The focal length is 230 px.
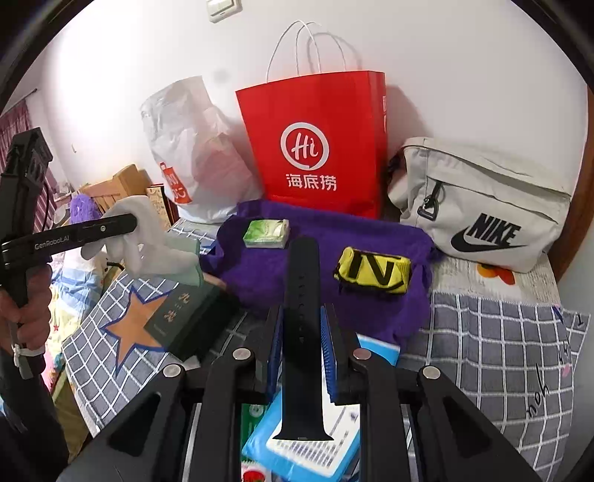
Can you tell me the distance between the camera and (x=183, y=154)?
1.151ft

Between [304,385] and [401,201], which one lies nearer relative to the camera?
[304,385]

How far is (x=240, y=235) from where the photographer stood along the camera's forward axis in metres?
0.41

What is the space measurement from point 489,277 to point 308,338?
13.51 inches

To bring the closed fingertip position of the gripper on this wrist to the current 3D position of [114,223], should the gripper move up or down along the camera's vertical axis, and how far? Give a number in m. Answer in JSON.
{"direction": "up", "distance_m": 0.063}

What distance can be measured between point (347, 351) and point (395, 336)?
6.30 inches

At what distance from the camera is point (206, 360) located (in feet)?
0.87

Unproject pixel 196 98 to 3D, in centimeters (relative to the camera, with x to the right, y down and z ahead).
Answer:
(-18.6, -27.2, 30.5)

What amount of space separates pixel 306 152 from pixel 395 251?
8.29 inches

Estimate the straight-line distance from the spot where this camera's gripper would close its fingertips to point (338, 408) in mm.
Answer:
105

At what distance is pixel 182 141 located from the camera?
1.109ft

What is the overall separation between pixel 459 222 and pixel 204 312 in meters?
0.38

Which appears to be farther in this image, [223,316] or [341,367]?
[223,316]

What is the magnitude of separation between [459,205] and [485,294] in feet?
0.46

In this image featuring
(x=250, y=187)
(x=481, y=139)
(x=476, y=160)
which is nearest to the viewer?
(x=476, y=160)

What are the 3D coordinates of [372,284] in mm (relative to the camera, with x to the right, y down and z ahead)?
(92, 42, 288)

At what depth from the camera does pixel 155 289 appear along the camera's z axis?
37.8 cm

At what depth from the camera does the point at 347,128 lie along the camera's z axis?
11.41 inches

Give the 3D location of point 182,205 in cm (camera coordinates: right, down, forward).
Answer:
(-26.7, -10.5, 45.7)

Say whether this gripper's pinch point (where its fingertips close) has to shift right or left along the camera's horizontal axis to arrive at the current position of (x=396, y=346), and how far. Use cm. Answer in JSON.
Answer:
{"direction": "right", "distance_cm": 9.0}

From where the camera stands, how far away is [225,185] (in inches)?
16.60

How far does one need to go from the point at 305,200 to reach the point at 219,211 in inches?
7.25

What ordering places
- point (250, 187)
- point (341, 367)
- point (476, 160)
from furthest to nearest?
point (250, 187) > point (476, 160) > point (341, 367)

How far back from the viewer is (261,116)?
0.33 meters

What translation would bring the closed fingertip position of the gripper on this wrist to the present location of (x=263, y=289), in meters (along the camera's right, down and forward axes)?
(-0.058, 0.019, 0.206)

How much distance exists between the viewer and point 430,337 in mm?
240

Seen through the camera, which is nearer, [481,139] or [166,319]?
[166,319]
